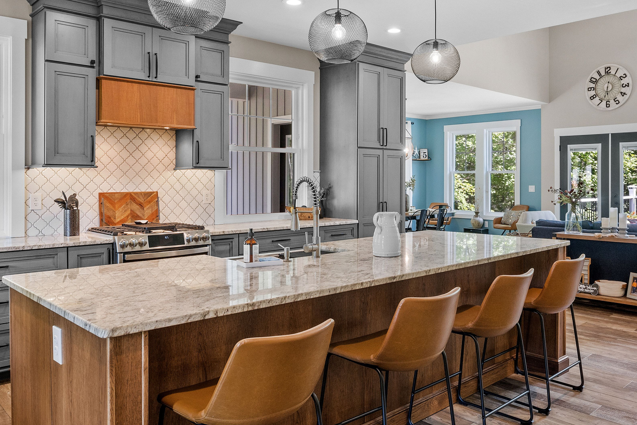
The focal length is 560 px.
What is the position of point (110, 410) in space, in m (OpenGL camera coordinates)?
(-0.60, -0.57, -1.73)

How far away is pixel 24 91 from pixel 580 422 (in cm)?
428

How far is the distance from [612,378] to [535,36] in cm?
737

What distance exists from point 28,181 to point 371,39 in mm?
3322

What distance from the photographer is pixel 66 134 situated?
419 cm

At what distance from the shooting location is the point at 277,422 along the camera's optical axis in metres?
2.24

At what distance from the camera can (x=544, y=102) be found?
966cm

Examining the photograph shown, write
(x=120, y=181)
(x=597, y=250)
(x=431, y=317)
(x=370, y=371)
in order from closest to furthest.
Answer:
(x=431, y=317)
(x=370, y=371)
(x=120, y=181)
(x=597, y=250)

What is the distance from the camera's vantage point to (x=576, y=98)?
9.32 m

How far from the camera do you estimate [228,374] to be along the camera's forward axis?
1690mm

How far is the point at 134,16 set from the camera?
4.35 m

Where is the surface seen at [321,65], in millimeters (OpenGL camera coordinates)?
(50, 1619, -6097)

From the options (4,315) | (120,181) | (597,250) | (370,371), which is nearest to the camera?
(370,371)

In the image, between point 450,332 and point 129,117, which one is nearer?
point 450,332

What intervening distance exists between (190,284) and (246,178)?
3476mm

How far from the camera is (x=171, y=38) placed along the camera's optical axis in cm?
456

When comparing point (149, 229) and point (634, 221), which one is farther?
point (634, 221)

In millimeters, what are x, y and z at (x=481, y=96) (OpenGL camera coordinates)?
(2675, 1906, -8881)

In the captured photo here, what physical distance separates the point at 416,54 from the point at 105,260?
2.55 meters

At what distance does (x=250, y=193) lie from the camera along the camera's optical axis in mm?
5695

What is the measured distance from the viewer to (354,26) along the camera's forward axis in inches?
109

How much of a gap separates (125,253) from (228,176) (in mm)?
1670

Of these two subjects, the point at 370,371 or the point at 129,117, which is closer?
the point at 370,371
